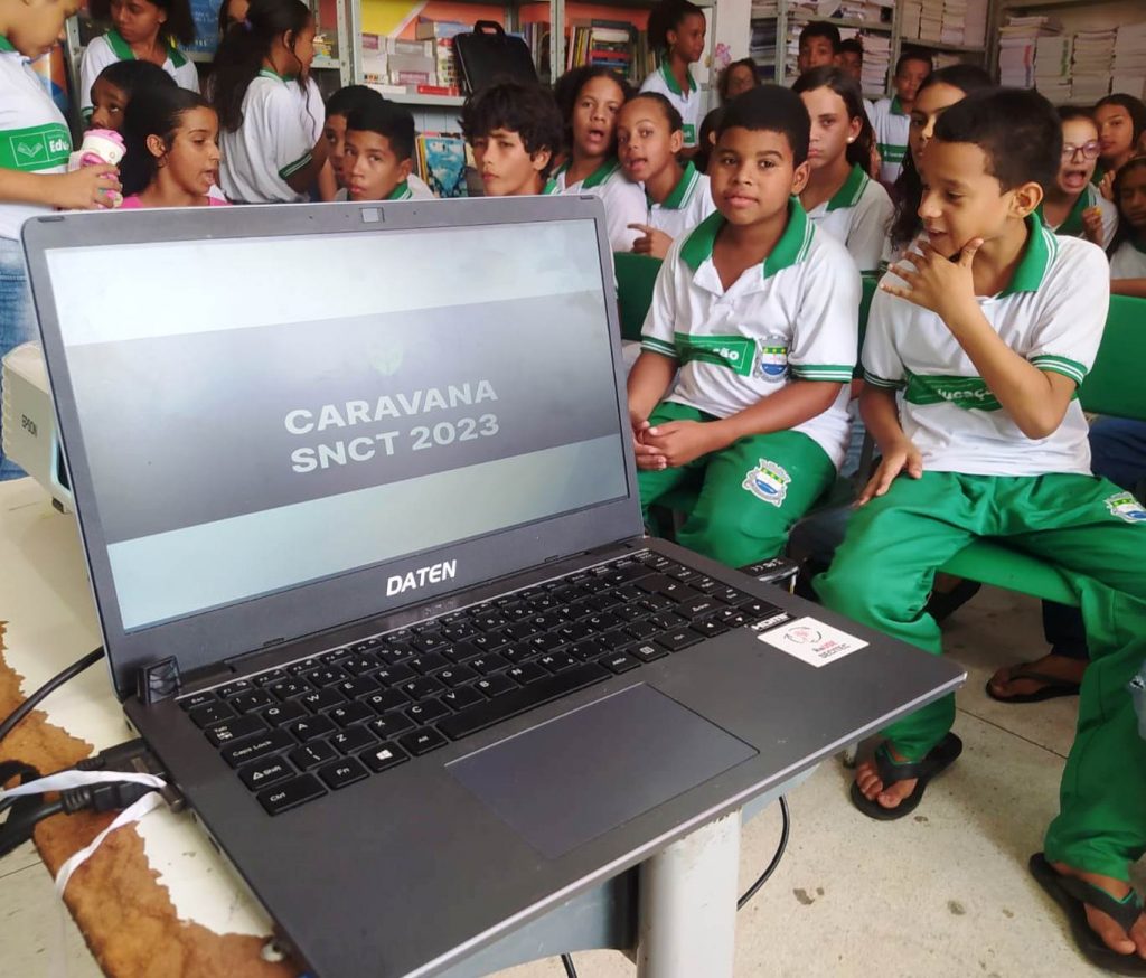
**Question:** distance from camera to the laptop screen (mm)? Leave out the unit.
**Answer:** 806

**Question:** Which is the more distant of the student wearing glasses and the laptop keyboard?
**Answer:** student wearing glasses

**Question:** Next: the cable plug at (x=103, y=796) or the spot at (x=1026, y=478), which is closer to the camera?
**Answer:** cable plug at (x=103, y=796)

